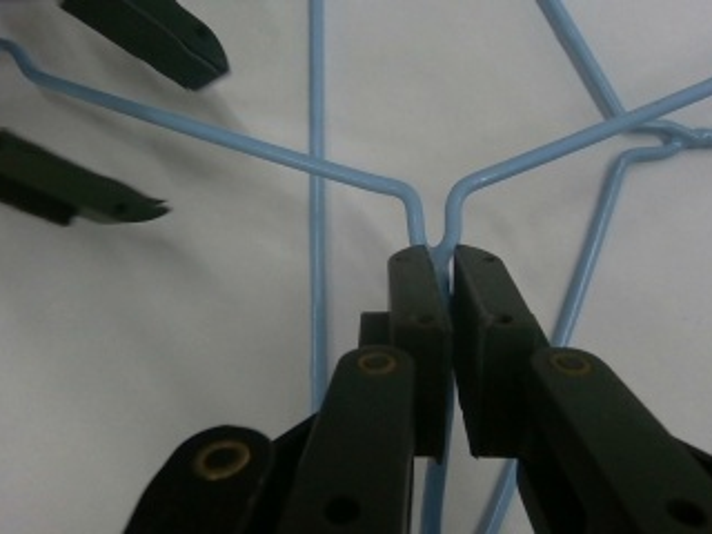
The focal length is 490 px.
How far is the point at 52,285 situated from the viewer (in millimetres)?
173

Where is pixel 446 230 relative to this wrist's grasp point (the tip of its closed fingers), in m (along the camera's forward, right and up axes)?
(0.044, 0.011, 0.018)

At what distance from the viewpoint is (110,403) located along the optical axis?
165 mm

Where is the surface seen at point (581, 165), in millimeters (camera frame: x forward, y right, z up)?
(154, 75, 33)

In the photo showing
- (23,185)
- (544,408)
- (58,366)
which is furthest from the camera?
(58,366)

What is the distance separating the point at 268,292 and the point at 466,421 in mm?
97

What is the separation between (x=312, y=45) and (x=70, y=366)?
136 millimetres

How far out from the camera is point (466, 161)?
0.522 ft

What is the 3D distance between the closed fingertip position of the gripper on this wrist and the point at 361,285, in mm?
50

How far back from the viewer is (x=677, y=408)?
0.461 ft

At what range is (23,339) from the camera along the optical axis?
0.172 m

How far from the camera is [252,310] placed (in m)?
0.163

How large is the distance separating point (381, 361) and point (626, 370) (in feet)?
0.360

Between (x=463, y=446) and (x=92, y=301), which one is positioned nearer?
(x=463, y=446)

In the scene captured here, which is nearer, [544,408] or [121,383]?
[544,408]

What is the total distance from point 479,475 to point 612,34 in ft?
0.500

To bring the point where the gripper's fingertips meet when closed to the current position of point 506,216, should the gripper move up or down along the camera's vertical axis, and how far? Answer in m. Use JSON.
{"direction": "up", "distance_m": 0.023}

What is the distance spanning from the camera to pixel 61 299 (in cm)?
17.2

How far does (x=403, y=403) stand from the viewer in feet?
0.202

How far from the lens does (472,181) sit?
15.8 cm

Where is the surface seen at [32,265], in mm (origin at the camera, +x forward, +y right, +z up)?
(174, -110, 0)

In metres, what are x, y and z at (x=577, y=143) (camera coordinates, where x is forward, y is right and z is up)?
(0.155, 0.074, 0.041)

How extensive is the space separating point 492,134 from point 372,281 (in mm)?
64

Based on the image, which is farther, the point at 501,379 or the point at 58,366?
the point at 58,366

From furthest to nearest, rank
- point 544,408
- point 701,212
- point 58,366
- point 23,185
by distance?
1. point 58,366
2. point 701,212
3. point 23,185
4. point 544,408

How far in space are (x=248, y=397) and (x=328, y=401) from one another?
0.341 feet

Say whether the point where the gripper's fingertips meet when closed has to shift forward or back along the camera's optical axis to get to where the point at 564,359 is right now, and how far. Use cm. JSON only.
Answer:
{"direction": "back", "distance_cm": 4.3}
